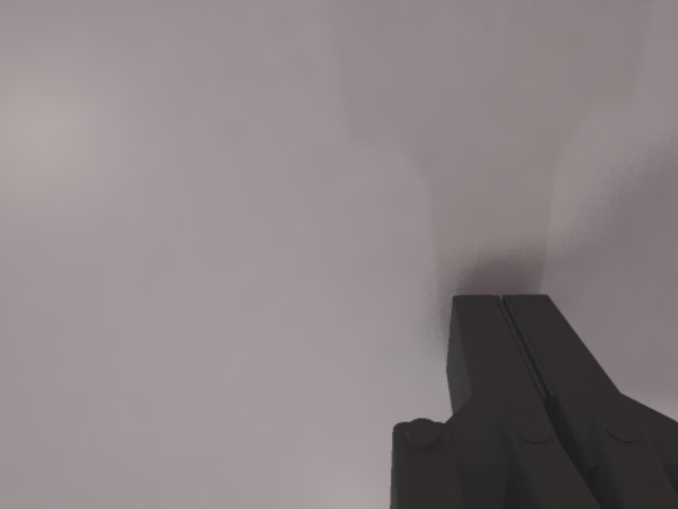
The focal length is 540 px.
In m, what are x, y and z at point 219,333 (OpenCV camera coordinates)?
(-0.025, 0.017, 0.115)

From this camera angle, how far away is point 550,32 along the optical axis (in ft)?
0.31

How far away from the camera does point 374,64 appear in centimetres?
9.5

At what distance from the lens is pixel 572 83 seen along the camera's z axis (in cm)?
9.9

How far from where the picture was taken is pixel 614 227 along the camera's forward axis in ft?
0.36

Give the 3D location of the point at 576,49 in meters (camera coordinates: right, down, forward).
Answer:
(0.042, -0.036, 0.096)

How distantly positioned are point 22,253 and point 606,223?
116mm

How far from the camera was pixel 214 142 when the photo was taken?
9.9cm

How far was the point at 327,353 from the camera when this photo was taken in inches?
4.69

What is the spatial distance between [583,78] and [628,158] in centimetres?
1.9

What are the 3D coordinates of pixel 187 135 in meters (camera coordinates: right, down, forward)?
(-0.027, -0.022, 0.098)

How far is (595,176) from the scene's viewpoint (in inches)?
4.19

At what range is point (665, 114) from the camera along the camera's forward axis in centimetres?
10.2

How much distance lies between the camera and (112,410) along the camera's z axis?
0.12 m
